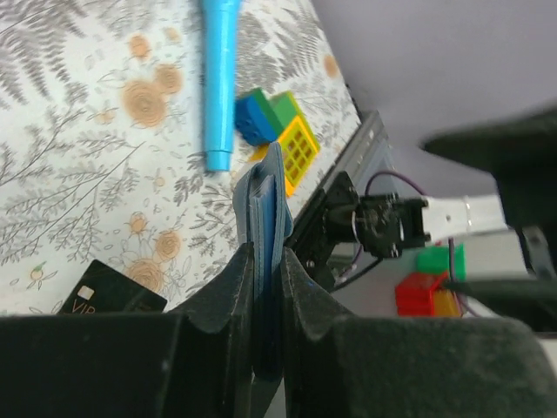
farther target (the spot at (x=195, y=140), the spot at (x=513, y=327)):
The spot at (x=195, y=140).
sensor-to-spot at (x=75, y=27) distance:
290 mm.
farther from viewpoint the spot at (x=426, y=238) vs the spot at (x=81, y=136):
The spot at (x=426, y=238).
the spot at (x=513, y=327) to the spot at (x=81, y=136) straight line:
327 mm.
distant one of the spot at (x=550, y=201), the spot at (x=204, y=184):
The spot at (x=204, y=184).
